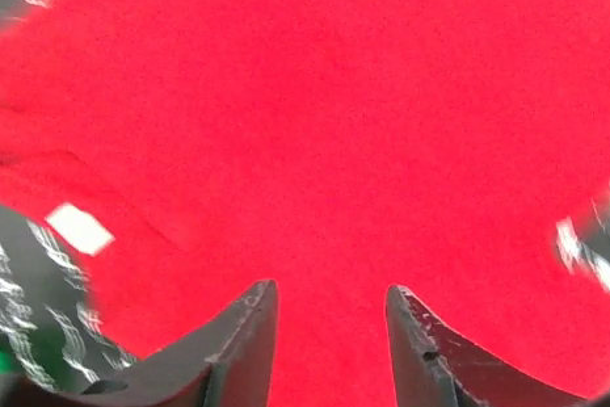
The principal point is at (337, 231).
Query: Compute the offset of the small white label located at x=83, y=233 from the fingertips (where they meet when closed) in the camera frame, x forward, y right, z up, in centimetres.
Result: [21.6, -18.1, 1.9]
